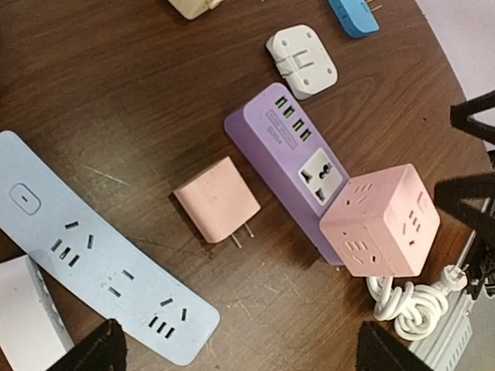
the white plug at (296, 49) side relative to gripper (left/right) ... right
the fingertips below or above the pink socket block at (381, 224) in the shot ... below
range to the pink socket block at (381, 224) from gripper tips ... 0.133 metres
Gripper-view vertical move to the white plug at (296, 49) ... up
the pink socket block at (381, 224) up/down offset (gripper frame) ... 0.025 metres down
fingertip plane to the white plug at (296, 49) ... 0.243 metres
